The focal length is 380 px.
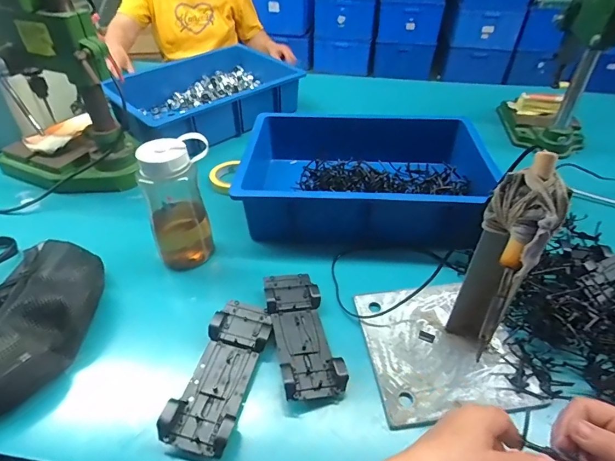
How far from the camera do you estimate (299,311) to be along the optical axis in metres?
0.547

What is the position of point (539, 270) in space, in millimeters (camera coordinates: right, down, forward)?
(366, 63, 602)

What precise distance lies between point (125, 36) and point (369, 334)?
4.430 ft

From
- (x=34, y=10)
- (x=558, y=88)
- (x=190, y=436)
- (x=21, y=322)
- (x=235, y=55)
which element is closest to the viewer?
(x=190, y=436)

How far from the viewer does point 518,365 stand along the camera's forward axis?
1.600 ft

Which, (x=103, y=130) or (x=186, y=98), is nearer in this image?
(x=103, y=130)

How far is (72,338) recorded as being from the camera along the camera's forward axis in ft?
1.619

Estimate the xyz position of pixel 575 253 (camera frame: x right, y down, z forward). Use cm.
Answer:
(44.5, 3.8, 63.4)

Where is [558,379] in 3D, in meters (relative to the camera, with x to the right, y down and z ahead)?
(0.316, 0.188, 0.480)

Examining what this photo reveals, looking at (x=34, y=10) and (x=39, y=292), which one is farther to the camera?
(x=34, y=10)

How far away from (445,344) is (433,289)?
98 mm

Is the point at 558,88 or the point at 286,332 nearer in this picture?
the point at 286,332

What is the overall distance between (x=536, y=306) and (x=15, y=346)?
26.26 inches

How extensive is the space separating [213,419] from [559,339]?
451 mm

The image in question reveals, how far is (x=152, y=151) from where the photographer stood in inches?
20.85

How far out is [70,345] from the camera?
49.2 centimetres

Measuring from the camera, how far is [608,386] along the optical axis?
0.475 meters

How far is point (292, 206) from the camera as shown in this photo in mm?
620

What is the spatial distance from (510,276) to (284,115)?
0.595 m

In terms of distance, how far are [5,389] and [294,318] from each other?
13.74 inches

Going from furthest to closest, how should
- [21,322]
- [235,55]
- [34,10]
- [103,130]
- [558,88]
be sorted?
[235,55]
[558,88]
[103,130]
[34,10]
[21,322]

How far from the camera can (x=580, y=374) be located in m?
0.491

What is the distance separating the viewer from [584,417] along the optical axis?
339 millimetres
